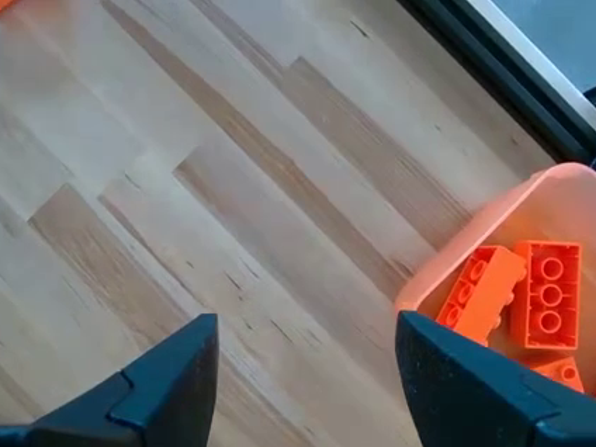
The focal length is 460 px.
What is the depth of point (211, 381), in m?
0.096
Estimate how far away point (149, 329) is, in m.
0.300
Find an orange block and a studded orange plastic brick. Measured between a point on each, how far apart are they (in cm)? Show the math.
Orange block: pixel (492, 271), depth ≈ 26.6 cm
Studded orange plastic brick: pixel (546, 302), depth ≈ 27.7 cm
Gap across the image ≈ 4.3 cm
Depth gap = 27.7 − 26.6 = 1.1 cm
Straight-line distance = √(gap across the image² + depth gap²) = √(4.3² + 1.1²) = 4.4 cm
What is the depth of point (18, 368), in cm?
30.0
